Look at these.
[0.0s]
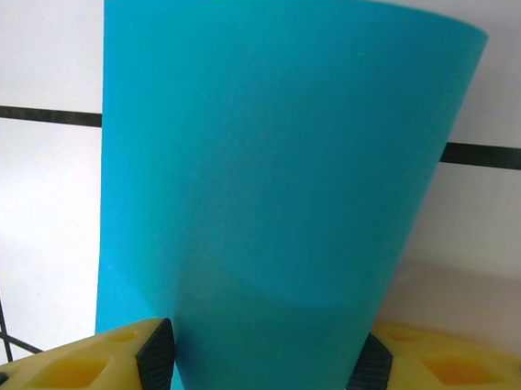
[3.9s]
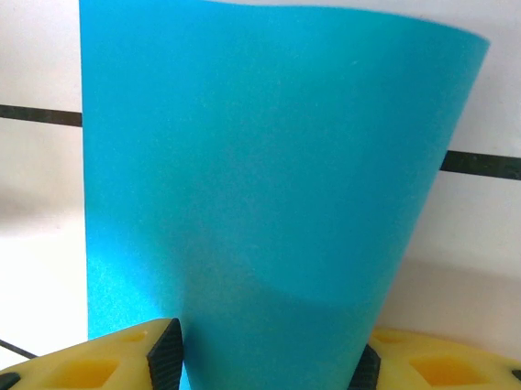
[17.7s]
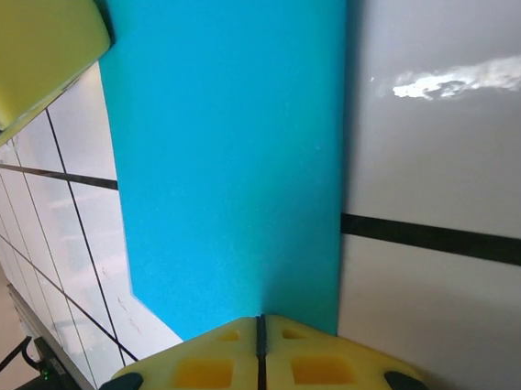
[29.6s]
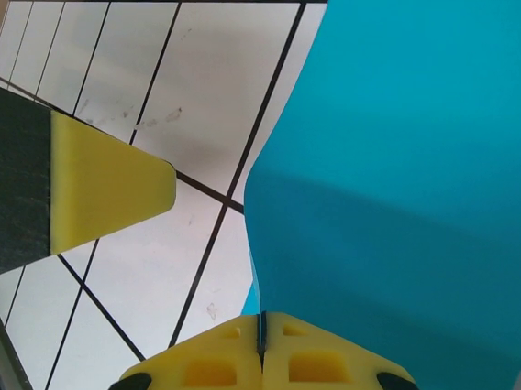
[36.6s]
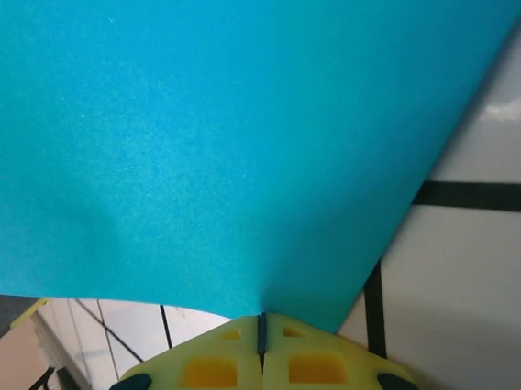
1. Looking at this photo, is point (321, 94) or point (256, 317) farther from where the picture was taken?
Point (256, 317).
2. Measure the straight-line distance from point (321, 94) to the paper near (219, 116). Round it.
2 cm.
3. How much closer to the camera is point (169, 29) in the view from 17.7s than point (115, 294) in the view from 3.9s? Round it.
2 cm.
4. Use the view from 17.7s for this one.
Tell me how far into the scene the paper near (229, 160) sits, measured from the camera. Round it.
8 cm.
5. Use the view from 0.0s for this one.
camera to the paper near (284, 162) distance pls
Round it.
7 cm.
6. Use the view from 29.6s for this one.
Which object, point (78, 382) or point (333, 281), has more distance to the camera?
Point (78, 382).
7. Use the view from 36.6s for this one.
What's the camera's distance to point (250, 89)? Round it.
7 cm.
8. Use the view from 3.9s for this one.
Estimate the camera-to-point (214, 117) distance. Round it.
7 cm.
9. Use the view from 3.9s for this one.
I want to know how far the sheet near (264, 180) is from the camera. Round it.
7 cm.
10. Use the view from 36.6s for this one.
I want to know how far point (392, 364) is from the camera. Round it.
6 cm.
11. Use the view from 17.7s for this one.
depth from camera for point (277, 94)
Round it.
7 cm.
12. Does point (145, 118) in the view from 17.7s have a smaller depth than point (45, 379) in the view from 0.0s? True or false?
False.
